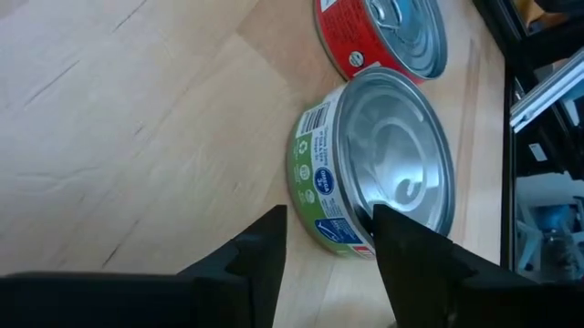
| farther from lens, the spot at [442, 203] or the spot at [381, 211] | The spot at [442, 203]. |
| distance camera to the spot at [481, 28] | 13 inches. |
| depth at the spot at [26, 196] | 3 inches. |
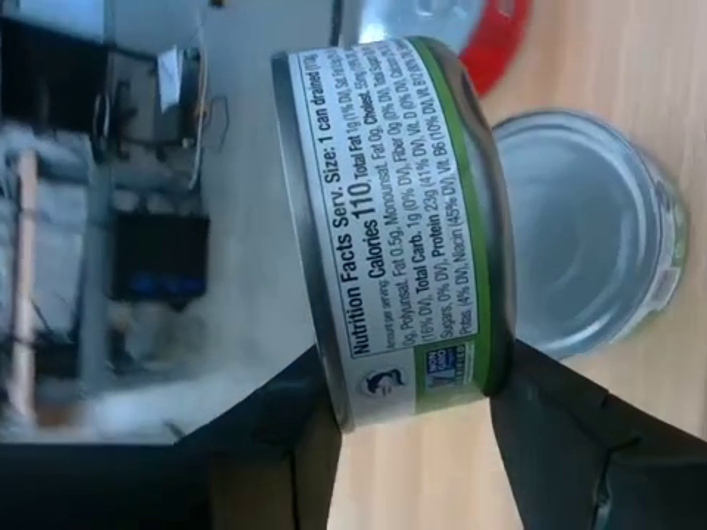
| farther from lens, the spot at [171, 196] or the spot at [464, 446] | The spot at [171, 196]. |
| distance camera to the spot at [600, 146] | 5 inches. |
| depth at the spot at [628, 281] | 5 inches. |
